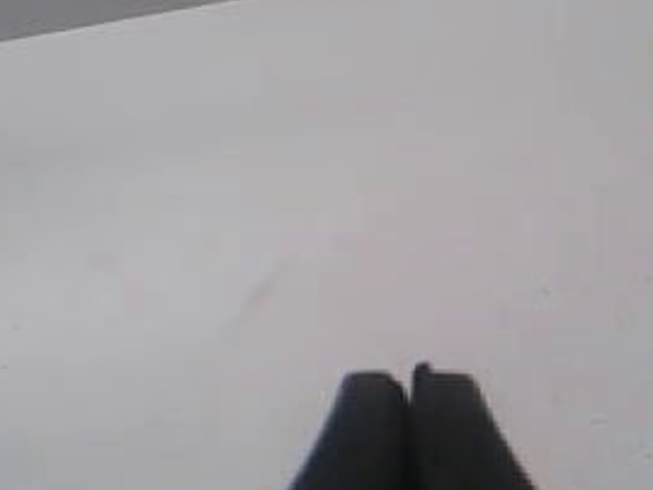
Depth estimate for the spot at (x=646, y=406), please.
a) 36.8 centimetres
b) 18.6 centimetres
a
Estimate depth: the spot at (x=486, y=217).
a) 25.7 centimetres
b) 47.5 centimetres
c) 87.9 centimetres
b
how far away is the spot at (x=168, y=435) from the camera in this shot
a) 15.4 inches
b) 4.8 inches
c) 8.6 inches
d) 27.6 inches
a
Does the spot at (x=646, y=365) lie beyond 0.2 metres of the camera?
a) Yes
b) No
a
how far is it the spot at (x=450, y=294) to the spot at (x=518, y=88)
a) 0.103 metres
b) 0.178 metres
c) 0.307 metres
b
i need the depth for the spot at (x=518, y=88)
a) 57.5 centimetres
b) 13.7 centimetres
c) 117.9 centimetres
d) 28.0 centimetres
a
